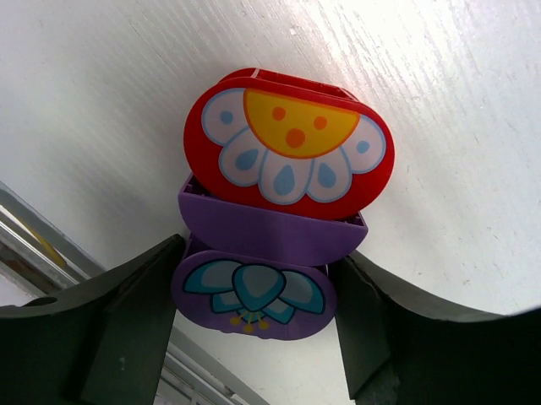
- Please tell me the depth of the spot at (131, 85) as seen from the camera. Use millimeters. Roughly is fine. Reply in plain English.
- The spot at (131, 85) appears at a camera distance of 121 mm.
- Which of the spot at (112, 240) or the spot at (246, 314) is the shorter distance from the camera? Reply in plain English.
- In the depth comparison of the spot at (112, 240) and the spot at (246, 314), the closer one is the spot at (246, 314).
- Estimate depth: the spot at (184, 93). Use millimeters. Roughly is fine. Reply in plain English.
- Seen from the camera, the spot at (184, 93) lies at a depth of 122 mm.
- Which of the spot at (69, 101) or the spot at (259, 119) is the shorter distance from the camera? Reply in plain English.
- Between the spot at (69, 101) and the spot at (259, 119), the one closer to the camera is the spot at (259, 119).
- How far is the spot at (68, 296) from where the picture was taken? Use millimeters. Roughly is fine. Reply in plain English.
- The depth of the spot at (68, 296) is 80 mm.
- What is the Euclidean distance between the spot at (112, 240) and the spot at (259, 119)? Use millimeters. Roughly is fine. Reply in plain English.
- Going straight from the spot at (112, 240) to the spot at (259, 119) covers 100 mm.
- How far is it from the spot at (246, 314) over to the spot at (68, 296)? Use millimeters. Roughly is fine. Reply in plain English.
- A straight line from the spot at (246, 314) to the spot at (68, 296) would be 66 mm long.
